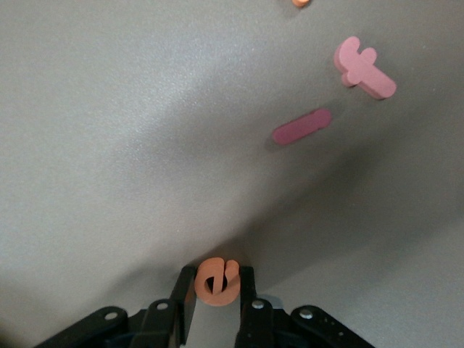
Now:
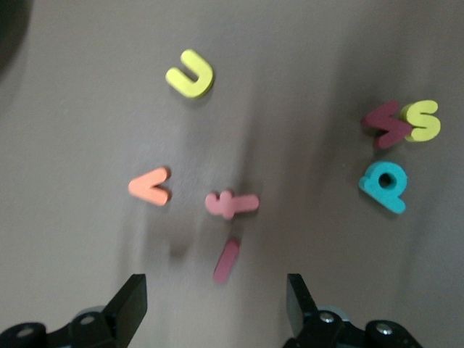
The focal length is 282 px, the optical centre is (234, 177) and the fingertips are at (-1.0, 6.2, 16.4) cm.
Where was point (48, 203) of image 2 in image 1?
out of view
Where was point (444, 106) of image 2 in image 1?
out of view
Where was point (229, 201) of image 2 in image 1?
[368, 63]
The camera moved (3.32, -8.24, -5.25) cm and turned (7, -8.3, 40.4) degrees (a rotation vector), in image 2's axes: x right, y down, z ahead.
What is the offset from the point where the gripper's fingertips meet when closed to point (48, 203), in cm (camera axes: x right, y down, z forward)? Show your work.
Match in image 1: out of view, so can't triangulate
Estimated depth: about 18.2 cm
Right of the camera: about -12.2 cm
Down from the camera: about 1.7 cm
Offset = (right, down, depth) - fingertips = (-12.2, 1.7, 18.2) - (-1.0, 6.2, 16.4) = (-11.2, -4.5, 1.8) cm
Between the fingers? no
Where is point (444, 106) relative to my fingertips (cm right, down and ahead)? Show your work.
Match in image 1: out of view, so can't triangulate
Estimated depth: about 17.7 cm
Right of the camera = (x - centre x) * depth / focal length = (444 - 234) * 17.7 / 282 = 13.2 cm
Down from the camera = (y - centre y) * depth / focal length = (106 - 177) * 17.7 / 282 = -4.5 cm
Offset = (right, down, depth) - fingertips = (13.2, -4.5, 17.7) - (-1.0, 6.2, 16.4) = (14.2, -10.7, 1.3) cm
Between the fingers? no
